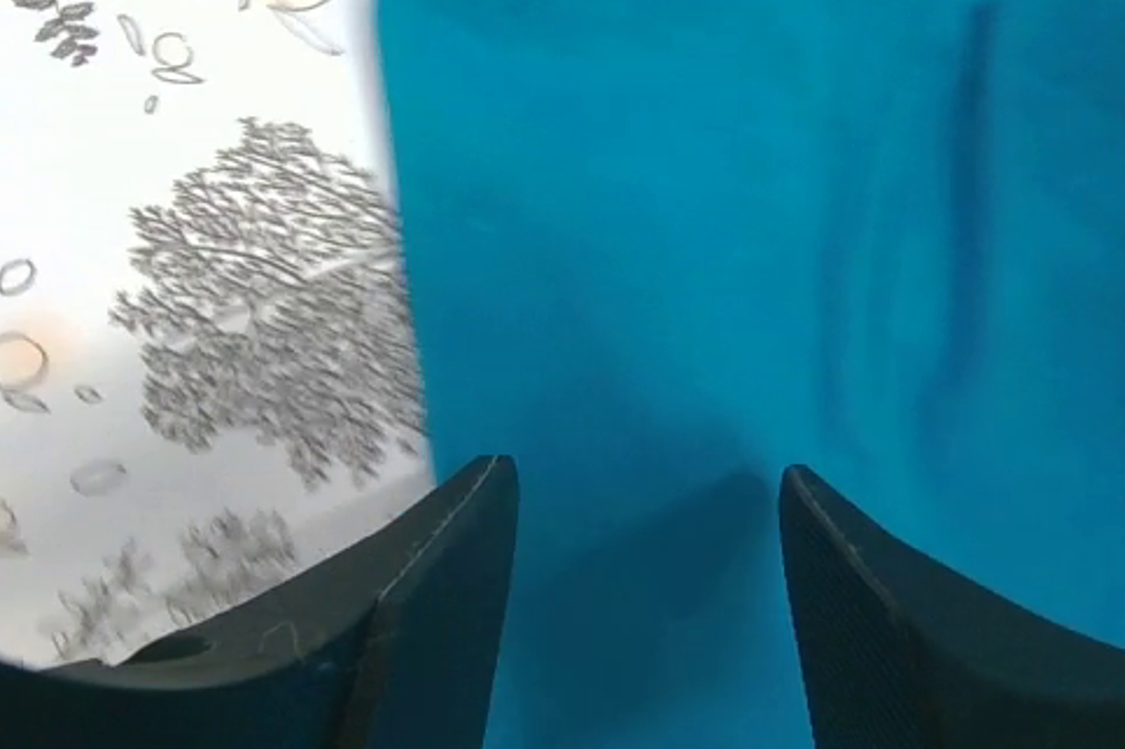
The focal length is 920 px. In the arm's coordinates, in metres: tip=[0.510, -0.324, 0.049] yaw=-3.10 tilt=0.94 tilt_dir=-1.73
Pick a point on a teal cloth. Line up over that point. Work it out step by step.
Teal cloth: pixel (883, 145)
Going straight down, the gripper lands at: (612, 471)
Gap right in the picture ≈ 0.055 m
Gap up in the picture ≈ 0.064 m
Picture right, in the arm's axes = (cos(yaw), sin(yaw)) = (cos(-3.10), sin(-3.10)) = (-0.999, -0.042)
Picture up, in the arm's axes = (-sin(yaw), cos(yaw)) = (0.042, -0.999)
Move = gap right × picture right + gap up × picture up = 0.055 × (-0.999, -0.042) + 0.064 × (0.042, -0.999) = (-0.052, -0.066) m
Target = tip + move = (0.510, -0.324) + (-0.052, -0.066) = (0.458, -0.390) m
Distance to move = √((-0.052)² + (-0.066)²) = 0.084 m
Lined up already (within 0.02 m)? 0.084 ≥ 0.02, so no
